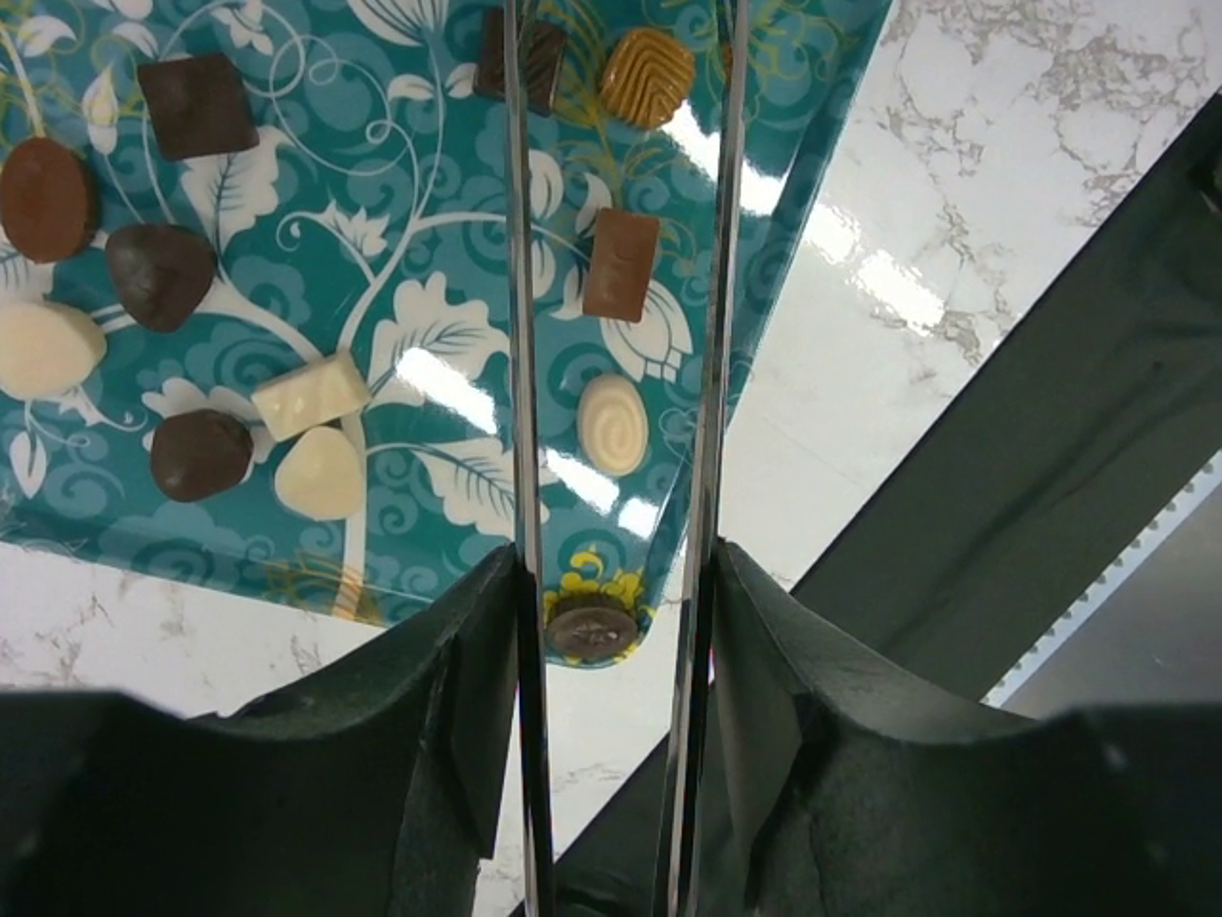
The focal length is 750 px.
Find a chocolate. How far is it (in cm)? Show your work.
Location: (48, 191)
Endpoints: (49, 140), (49, 260)
Size in the image = 260 - 140 = 120 px
Real size ~ 3.6 cm
Depth = focal length * real size / size in the image = 750 * 3.6 / 120 = 22.5 cm
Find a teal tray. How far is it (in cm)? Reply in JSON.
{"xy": [354, 230], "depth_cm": 25.4}
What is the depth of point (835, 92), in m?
0.25
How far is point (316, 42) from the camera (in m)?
0.23
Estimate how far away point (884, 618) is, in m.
0.33
